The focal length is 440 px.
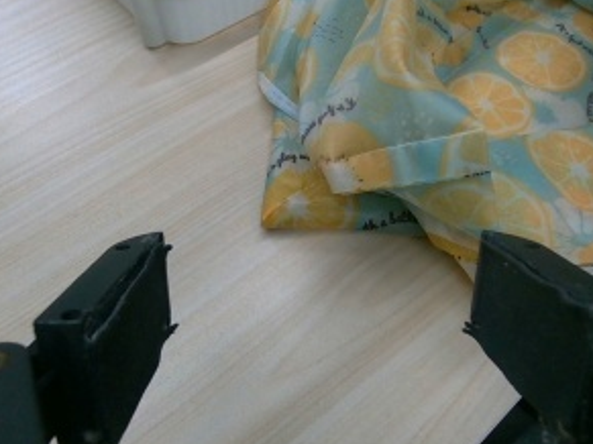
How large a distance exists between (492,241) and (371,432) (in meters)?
0.103

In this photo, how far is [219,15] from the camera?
10.32 inches

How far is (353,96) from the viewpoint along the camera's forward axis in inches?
6.51

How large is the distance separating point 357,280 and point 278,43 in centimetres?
13.4

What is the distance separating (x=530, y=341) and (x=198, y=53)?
0.244 m

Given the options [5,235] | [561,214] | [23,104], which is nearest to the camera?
[561,214]

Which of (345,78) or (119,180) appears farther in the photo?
(119,180)

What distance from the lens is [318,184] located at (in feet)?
0.649

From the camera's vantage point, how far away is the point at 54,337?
6.5cm

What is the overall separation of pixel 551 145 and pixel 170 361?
187 millimetres

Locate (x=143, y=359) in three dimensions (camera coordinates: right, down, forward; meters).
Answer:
(-0.030, 0.027, 0.085)

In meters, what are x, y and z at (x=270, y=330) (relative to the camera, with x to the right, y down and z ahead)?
(-0.011, 0.045, 0.181)

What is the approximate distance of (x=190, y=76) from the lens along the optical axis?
0.256 metres

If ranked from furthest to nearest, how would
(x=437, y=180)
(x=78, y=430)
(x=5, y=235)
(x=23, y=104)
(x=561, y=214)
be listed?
(x=23, y=104)
(x=5, y=235)
(x=561, y=214)
(x=437, y=180)
(x=78, y=430)

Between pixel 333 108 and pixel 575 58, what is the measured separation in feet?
0.596

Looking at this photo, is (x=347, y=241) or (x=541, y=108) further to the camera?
(x=541, y=108)

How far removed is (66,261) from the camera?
0.194 m

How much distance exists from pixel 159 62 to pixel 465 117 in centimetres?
19.0

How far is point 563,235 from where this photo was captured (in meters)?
0.169

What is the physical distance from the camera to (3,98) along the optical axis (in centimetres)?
24.4

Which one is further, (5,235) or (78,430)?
(5,235)

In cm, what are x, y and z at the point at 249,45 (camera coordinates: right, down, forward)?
(-2.9, -10.7, 26.9)

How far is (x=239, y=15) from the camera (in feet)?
0.892
